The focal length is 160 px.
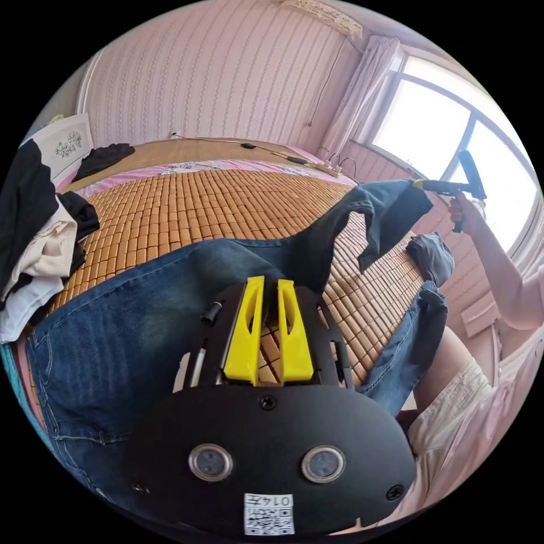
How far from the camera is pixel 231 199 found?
0.541 metres

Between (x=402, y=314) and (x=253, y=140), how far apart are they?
236.6 centimetres

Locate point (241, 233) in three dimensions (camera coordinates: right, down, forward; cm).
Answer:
(-9.4, -12.2, 43.2)

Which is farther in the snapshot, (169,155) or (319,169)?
(319,169)

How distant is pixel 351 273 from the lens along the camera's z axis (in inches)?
17.39

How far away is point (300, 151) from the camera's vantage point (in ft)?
5.777

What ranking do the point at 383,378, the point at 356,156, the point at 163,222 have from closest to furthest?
the point at 383,378 < the point at 163,222 < the point at 356,156

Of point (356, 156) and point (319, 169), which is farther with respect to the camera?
point (356, 156)

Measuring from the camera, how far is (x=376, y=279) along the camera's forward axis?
464 millimetres

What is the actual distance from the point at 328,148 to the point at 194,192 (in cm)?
240.7

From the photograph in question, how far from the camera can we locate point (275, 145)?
5.375ft

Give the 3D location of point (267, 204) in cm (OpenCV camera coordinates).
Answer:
(-3.1, -27.9, 57.4)

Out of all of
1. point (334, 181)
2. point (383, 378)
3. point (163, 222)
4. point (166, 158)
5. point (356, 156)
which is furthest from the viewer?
point (356, 156)

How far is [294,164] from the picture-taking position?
3.770 feet

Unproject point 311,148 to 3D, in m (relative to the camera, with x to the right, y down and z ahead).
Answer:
(0.577, -2.049, 2.024)

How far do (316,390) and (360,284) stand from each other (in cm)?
43.9

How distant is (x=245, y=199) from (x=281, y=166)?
0.687 meters

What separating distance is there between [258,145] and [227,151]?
586 millimetres

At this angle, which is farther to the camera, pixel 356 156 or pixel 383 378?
pixel 356 156

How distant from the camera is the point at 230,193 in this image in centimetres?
56.8

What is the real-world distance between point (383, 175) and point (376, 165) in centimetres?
17.6

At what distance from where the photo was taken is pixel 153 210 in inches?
16.04

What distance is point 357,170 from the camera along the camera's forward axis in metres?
1.842
